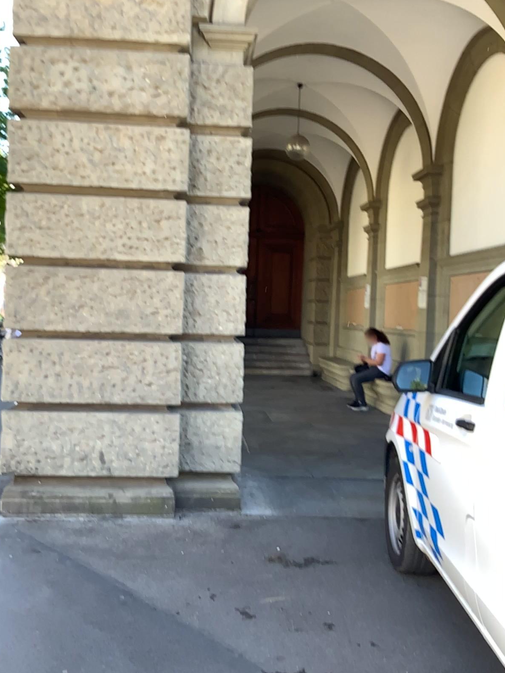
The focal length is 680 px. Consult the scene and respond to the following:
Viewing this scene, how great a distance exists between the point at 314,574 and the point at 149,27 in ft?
12.3

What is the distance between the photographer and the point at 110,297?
478 centimetres

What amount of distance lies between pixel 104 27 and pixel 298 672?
4.13m

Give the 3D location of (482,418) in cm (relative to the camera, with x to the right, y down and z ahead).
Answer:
(84, 30, 254)

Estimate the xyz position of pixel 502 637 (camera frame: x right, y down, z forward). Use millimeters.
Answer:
(838, 1014, 2350)

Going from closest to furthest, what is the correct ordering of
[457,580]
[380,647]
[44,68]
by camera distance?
[457,580] < [380,647] < [44,68]

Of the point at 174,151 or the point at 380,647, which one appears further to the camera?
the point at 174,151

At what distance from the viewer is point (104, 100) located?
4.70m

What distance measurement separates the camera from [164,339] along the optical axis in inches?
192

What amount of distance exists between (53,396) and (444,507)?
2813mm

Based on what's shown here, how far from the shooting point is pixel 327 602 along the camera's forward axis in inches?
141

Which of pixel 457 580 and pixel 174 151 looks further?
pixel 174 151

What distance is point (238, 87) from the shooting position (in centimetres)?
492

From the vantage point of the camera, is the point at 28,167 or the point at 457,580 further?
the point at 28,167

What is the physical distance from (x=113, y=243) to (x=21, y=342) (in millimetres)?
937

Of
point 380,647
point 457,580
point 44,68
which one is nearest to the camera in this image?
point 457,580

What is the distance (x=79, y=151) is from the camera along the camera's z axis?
4.70 metres

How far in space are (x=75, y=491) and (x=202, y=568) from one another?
4.29 feet

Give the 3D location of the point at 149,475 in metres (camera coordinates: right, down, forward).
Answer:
(-0.74, 0.99, 4.88)

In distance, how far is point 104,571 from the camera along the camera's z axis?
3845 millimetres

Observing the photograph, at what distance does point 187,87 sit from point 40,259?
1.61 meters

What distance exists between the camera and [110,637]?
3.07m

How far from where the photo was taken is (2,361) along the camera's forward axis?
4758 mm
